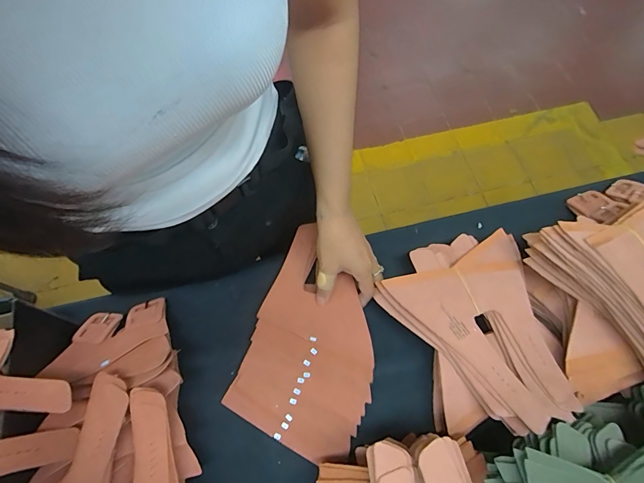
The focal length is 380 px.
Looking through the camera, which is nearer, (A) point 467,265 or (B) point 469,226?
(A) point 467,265

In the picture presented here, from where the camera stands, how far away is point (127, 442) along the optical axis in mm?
388

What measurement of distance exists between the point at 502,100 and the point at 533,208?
1.258 m

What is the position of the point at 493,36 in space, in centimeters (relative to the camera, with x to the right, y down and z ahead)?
(81.9, -97.8, 179.1)

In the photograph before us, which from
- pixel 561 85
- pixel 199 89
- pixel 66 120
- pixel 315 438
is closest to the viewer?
pixel 66 120

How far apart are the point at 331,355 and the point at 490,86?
1628 millimetres

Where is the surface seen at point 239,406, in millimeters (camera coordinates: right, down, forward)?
(-99, 199, 453)

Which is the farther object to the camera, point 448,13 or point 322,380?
point 448,13

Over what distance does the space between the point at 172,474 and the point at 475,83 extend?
5.934 ft

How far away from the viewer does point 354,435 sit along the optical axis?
435mm

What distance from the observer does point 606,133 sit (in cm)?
149.8

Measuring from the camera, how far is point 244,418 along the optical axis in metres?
0.452

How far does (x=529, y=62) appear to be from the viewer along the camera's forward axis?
5.570ft

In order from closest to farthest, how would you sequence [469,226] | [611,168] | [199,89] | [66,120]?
[66,120]
[199,89]
[469,226]
[611,168]

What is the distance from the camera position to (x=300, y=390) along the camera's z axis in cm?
45.5

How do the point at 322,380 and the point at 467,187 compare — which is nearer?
the point at 322,380

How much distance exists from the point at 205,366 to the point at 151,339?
7.6cm

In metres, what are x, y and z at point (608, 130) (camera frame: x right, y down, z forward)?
(1.140, -0.443, 1.493)

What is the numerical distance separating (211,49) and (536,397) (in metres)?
0.427

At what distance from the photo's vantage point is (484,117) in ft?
5.199

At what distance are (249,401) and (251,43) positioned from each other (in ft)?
1.288

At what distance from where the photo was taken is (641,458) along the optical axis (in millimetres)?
304

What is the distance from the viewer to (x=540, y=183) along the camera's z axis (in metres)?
1.443
